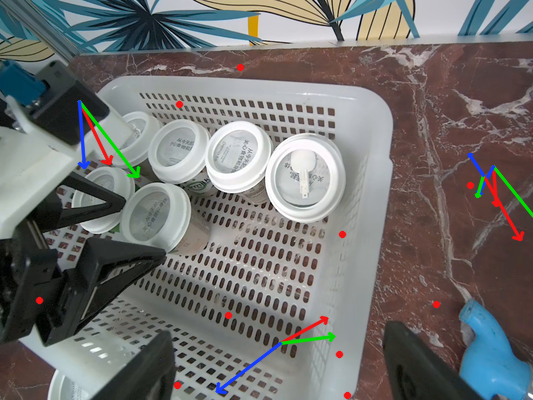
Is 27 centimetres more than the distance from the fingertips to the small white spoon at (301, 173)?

Yes

